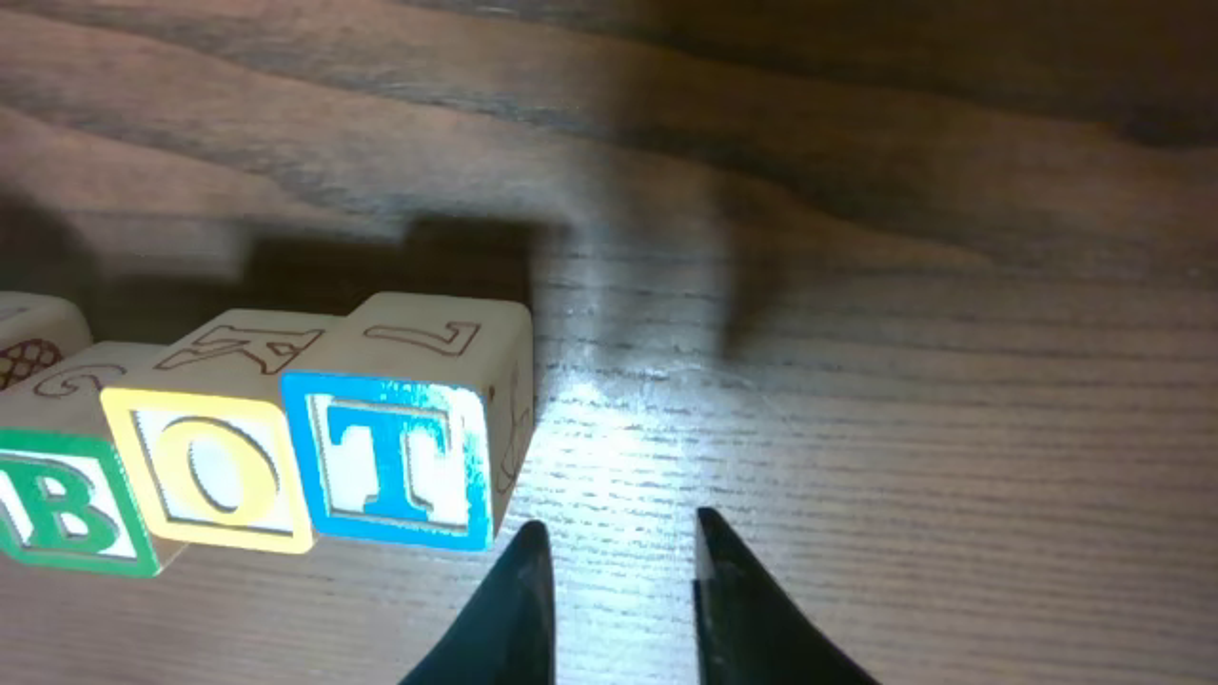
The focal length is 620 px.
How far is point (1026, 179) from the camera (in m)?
0.09
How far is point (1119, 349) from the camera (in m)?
0.10
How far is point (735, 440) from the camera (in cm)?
11.8
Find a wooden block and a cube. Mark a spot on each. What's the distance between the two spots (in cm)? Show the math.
Wooden block: at (408, 391), depth: about 8.6 cm
Cube: at (69, 512), depth: about 10.3 cm
Difference in the image plane: about 6.6 cm
Depth difference = 10.3 - 8.6 = 1.7 cm
Distance = sqrt(difference in the image plane^2 + depth difference^2) = sqrt(6.6^2 + 1.7^2) = 6.8 cm
